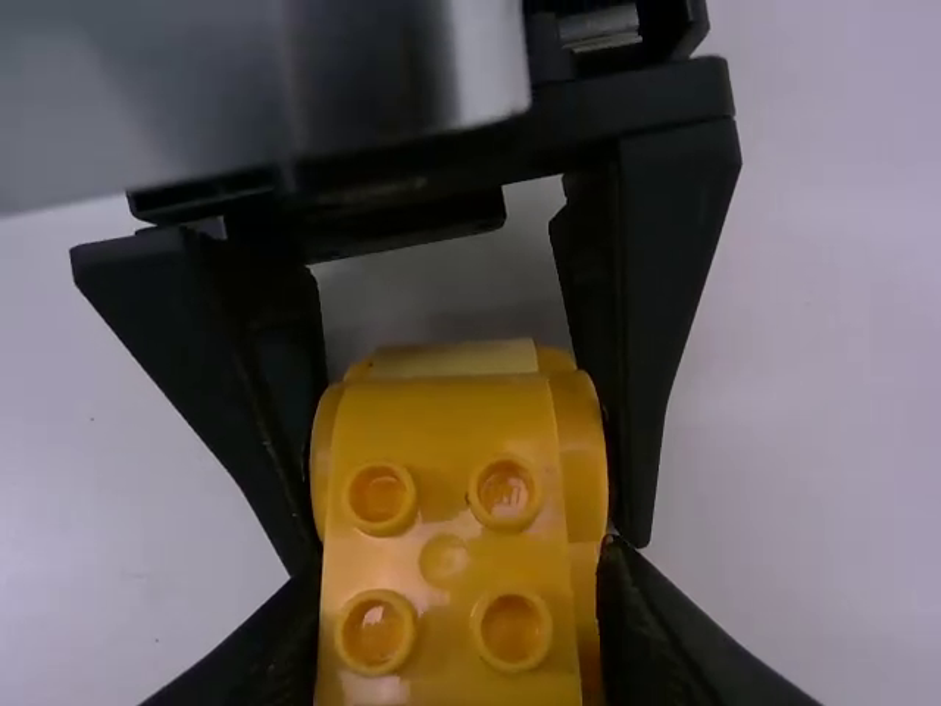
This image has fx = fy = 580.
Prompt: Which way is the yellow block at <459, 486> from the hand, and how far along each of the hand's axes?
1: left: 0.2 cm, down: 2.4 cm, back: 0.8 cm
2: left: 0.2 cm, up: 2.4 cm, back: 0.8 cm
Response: 2: left: 0.2 cm, up: 2.4 cm, back: 0.8 cm

